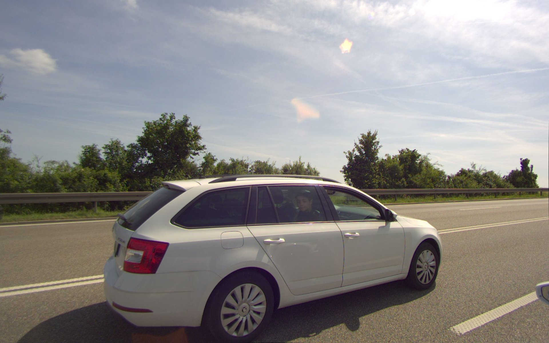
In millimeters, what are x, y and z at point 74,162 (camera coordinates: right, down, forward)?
(-9023, -482, 12555)

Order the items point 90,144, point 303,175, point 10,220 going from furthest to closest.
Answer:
1. point 303,175
2. point 90,144
3. point 10,220

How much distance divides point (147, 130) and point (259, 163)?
6236 millimetres

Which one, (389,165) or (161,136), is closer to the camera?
(161,136)

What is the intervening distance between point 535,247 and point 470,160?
2601cm

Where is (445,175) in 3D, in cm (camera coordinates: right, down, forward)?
(1535, 21, 2555)

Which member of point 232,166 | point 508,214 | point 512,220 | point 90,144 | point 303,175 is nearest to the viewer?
point 512,220

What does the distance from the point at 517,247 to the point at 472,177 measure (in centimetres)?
2398

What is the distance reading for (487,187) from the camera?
22999 mm

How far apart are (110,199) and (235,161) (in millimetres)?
13729

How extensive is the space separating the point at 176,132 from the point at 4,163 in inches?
271

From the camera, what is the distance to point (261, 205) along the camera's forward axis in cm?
428

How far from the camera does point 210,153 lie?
51.9ft

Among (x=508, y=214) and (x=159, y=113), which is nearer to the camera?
(x=508, y=214)

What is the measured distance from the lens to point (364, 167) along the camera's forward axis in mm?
20346

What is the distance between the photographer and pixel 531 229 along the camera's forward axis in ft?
26.7

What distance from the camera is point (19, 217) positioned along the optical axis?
22.3 ft

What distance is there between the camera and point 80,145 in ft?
42.5

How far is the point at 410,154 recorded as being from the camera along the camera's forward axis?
23.5 meters

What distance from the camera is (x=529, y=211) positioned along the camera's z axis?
12.7 metres

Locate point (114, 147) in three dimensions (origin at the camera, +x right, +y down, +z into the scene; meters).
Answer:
(-7.61, -1.19, 13.23)

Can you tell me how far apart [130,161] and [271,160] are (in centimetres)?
743

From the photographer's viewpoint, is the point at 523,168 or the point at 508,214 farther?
the point at 523,168
